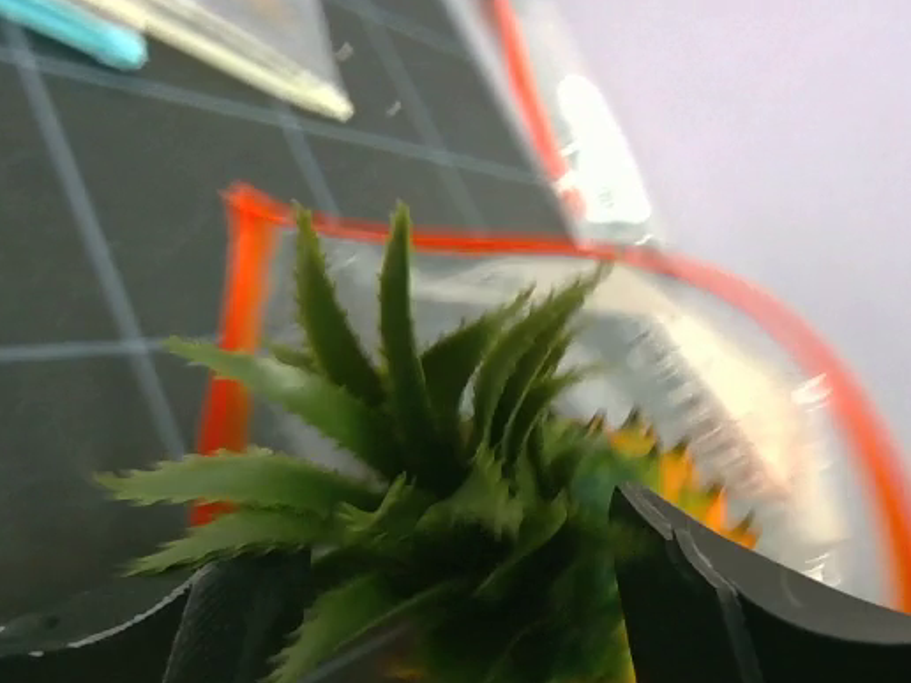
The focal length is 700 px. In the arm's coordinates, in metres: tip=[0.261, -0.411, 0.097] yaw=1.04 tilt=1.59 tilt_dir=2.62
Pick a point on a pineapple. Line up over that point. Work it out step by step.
Pineapple: at (477, 537)
Spot straight below the gripper: (466, 503)
Error right in the picture ≈ 0.000 m
Error up in the picture ≈ -0.010 m
Picture right, in the arm's axes = (cos(yaw), sin(yaw)) = (cos(1.04), sin(1.04)) = (0.506, 0.862)
Picture up, in the arm's axes = (-sin(yaw), cos(yaw)) = (-0.862, 0.506)
Move = error right * picture right + error up * picture up = 0.000 * (0.506, 0.862) + (-0.010) * (-0.862, 0.506) = (0.009, -0.005) m
New position = tip + move = (0.261, -0.411) + (0.009, -0.005) = (0.270, -0.416) m
Length of the move = sqrt(0.009^2 + (-0.005)^2) = 0.010 m
Lined up already (within 0.02 m)? 0.010 < 0.02, so yes
